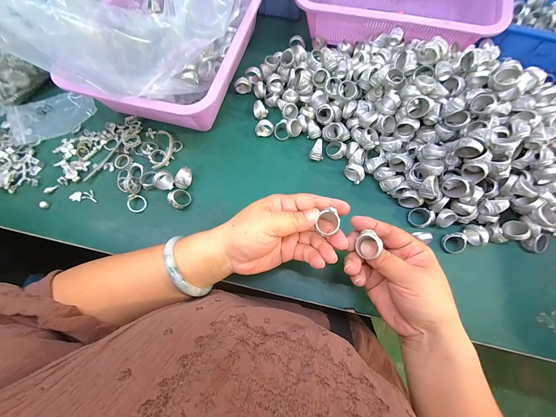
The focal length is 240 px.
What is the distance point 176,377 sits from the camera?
141mm

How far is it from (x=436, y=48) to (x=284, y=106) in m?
0.199

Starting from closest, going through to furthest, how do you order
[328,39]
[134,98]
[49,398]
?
[49,398] < [134,98] < [328,39]

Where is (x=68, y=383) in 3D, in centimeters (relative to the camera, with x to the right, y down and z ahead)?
(-11.8, 9.9, 13.4)

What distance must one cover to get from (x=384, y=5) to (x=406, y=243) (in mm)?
476

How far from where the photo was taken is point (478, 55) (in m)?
0.277

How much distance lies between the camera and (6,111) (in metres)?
0.364

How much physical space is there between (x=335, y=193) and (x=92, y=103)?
15.60 inches

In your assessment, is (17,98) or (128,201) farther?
(17,98)

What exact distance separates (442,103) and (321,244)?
0.803ft

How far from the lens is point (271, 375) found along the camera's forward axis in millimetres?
159

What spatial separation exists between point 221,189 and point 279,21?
0.351 meters

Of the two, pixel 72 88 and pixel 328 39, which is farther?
pixel 328 39

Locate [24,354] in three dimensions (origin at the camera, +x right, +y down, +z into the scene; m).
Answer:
(-0.176, 0.101, 0.164)

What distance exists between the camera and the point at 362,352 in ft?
0.953

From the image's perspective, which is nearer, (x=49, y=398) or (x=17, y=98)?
(x=49, y=398)

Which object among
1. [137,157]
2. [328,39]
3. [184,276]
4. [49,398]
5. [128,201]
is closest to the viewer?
[49,398]

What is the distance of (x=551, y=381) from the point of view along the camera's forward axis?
85.5cm

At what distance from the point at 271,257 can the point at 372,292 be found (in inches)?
4.43

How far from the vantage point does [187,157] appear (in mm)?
351

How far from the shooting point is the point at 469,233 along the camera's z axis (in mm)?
301

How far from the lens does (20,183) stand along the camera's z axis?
0.328m

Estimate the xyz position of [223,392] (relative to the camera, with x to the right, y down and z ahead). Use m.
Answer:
(-0.032, 0.110, 0.142)
